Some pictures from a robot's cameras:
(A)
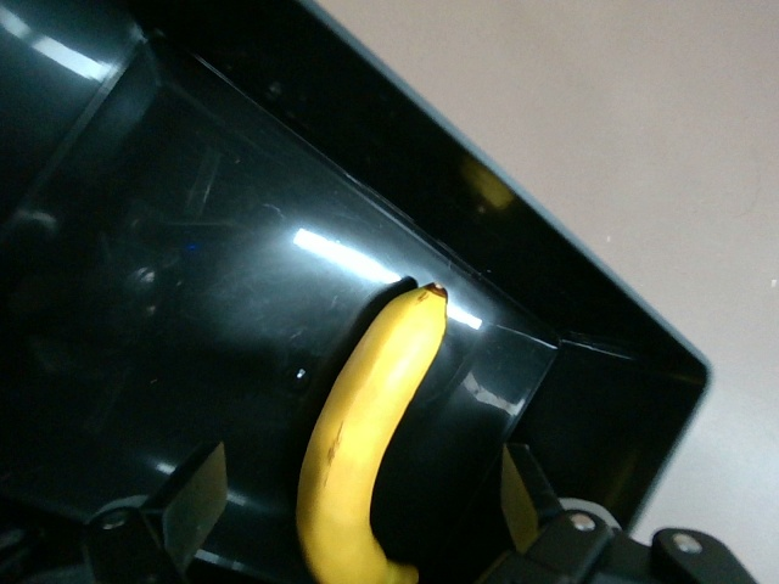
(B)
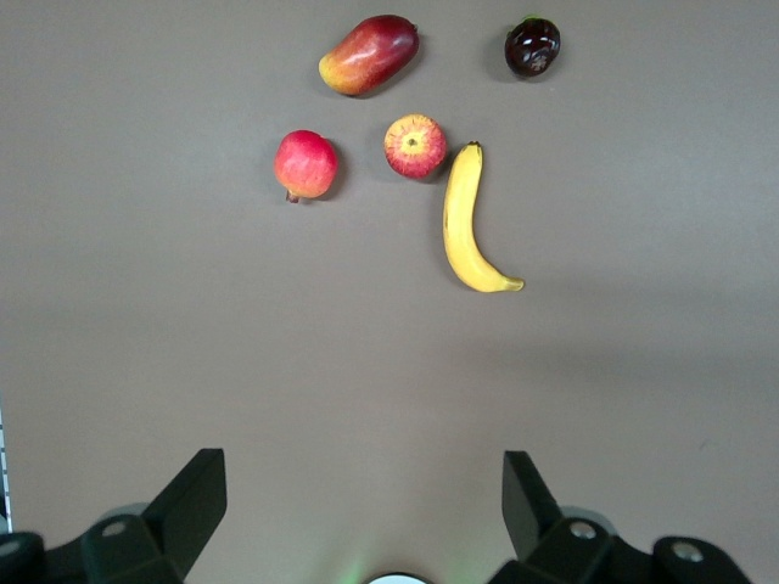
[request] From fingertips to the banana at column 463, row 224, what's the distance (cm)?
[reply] 44.4
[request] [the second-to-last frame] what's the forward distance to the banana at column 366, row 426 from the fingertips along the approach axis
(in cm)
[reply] 6.9
